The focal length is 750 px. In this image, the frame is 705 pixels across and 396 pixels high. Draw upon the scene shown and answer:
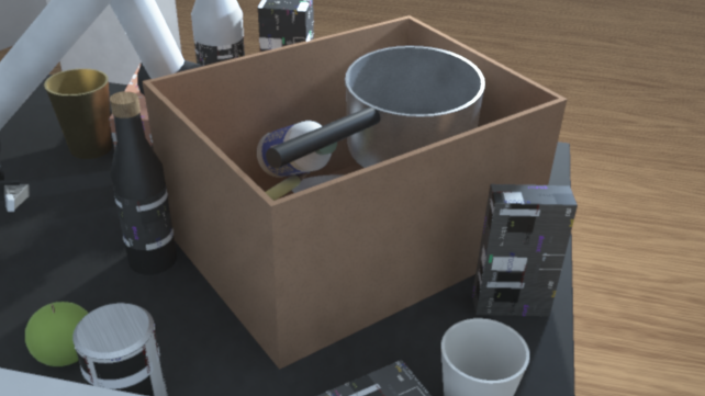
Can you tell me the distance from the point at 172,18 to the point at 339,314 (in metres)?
2.02

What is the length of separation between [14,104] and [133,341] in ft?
1.33

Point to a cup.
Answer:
(485, 361)

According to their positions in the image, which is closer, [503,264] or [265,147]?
[503,264]

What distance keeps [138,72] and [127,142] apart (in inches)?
7.47

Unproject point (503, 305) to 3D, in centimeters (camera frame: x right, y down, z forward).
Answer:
(18.0, 12.8, 88.4)

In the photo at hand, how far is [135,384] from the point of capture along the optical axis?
0.71m

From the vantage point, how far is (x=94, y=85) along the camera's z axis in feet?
3.81

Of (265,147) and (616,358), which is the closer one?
(265,147)

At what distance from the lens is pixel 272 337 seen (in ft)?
2.63

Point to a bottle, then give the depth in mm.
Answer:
(140, 191), 870 mm

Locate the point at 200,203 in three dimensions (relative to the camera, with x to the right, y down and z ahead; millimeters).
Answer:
(-173, 6, 859)

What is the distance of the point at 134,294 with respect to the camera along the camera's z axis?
0.91 m

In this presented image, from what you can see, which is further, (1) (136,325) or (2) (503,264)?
(2) (503,264)

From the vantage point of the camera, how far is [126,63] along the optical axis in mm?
2448

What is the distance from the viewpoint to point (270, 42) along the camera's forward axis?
114.5 centimetres

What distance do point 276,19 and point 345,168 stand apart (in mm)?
243

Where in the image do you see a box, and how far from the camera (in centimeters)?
[523, 249], 83.5 centimeters

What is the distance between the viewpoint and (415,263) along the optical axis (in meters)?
0.87

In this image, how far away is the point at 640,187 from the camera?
8.302 ft
